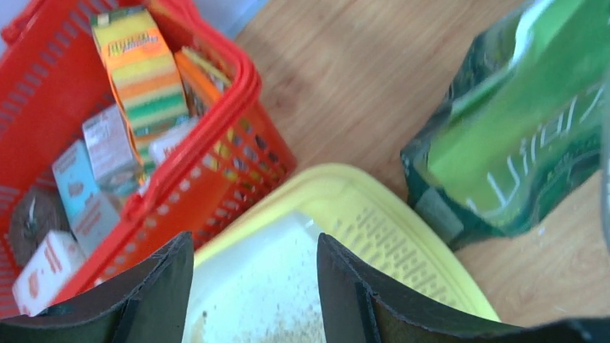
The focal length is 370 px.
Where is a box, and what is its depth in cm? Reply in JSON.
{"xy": [57, 259], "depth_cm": 45.1}
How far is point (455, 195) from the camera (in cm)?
23.5
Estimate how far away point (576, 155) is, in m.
0.28
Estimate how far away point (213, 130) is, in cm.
28.1
